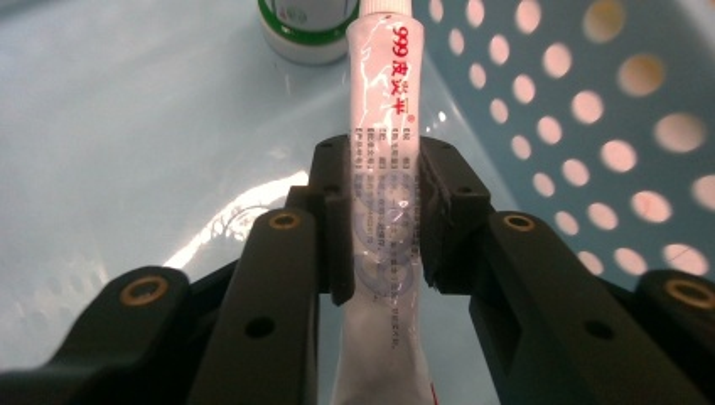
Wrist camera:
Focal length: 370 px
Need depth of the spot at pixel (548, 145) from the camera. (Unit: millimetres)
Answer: 115 mm
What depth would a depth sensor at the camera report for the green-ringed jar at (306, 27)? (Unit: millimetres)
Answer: 130 mm
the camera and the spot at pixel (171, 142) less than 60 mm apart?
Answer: no
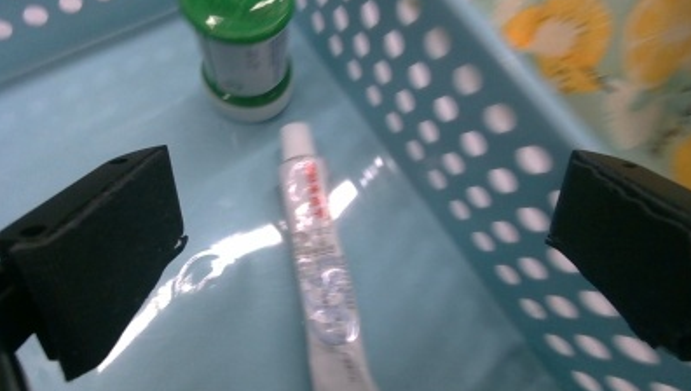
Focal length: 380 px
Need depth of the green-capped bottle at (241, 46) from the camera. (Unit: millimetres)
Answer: 130 mm
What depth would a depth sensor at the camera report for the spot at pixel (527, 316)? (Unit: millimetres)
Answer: 146 mm
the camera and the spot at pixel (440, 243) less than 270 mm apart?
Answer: yes
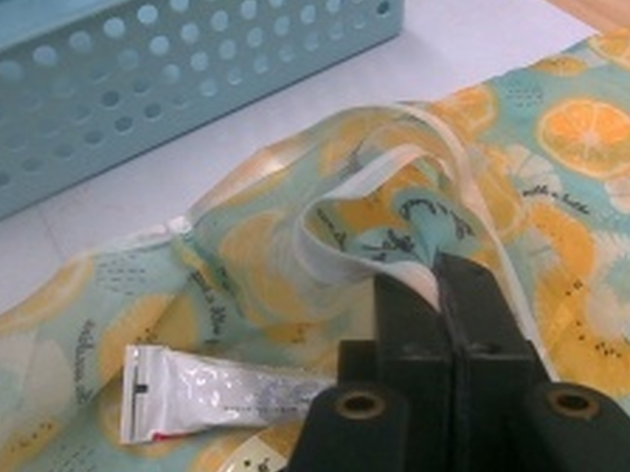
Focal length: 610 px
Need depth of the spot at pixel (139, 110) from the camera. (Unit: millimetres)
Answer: 297 mm
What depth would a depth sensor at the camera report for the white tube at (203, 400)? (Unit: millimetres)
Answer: 213 mm
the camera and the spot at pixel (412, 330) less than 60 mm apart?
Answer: no
